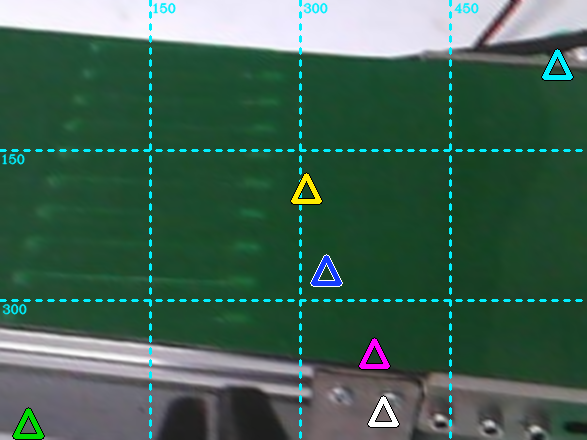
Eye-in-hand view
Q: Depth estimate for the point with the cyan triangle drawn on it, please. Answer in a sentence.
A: The point with the cyan triangle drawn on it is at a depth of 38.5 cm.
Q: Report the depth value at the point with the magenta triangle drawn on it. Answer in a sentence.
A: The distance between the camera and the point with the magenta triangle drawn on it comes out to 29.5 cm.
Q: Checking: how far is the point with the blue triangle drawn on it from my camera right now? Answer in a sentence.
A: The camera is separated from the point with the blue triangle drawn on it by 31.4 cm.
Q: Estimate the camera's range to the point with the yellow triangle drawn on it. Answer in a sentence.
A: From where the picture was taken, the point with the yellow triangle drawn on it is about 33.7 cm away.
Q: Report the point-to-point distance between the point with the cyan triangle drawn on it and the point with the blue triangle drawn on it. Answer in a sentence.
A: The actual distance between the point with the cyan triangle drawn on it and the point with the blue triangle drawn on it is close to 14.1 cm.
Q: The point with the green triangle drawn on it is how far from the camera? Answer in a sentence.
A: The depth of the point with the green triangle drawn on it is 34.0 cm.
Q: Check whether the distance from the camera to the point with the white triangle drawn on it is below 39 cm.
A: yes
